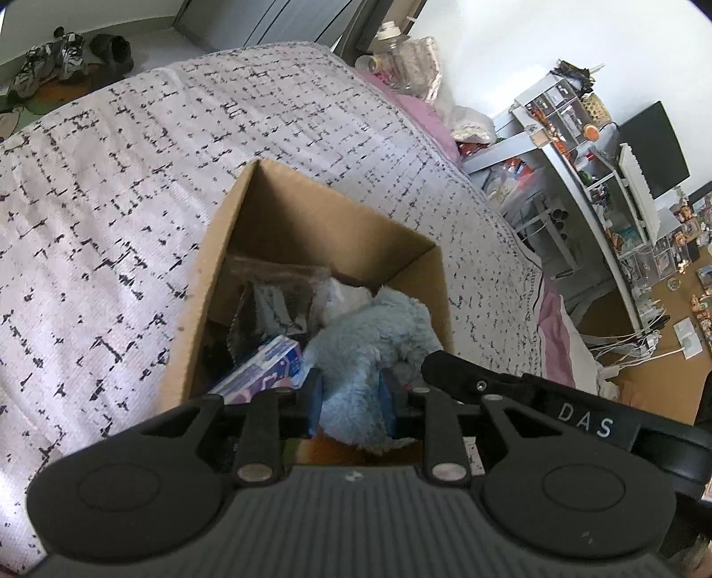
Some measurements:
Given the cardboard box seen at [325, 231] and the grey plush toy seen at [370, 347], return the one farther from the camera.
cardboard box

What depth would a depth sensor at the camera report for point [514, 292] in centimetres? Round it. Just the number.
58

distance from camera to the bed seen at [111, 178] in centimetres? Round it. Just the number.
20

Could you estimate how far point [96, 413] is from the camera in centimetres? Round it. Just the number.
15

What is the distance between point [122, 270] and the bed seen at [111, 178], measured point to point in centimetres? Round it. Just the number.
8

